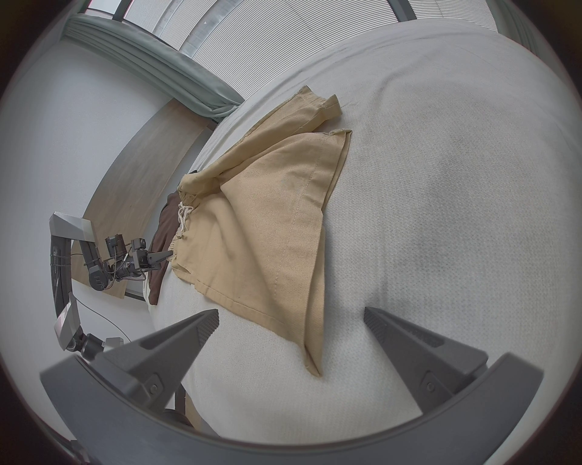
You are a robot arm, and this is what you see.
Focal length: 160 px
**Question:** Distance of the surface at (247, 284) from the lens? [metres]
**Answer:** 0.149 metres.

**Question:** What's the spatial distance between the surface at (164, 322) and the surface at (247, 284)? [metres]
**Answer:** 0.344 metres.

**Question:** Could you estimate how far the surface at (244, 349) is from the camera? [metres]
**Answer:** 0.123 metres.

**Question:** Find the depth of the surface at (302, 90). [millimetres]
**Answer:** 268 millimetres.

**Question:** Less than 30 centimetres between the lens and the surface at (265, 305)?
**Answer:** Yes.

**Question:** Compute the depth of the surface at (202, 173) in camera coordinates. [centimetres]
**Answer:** 25.0 centimetres.

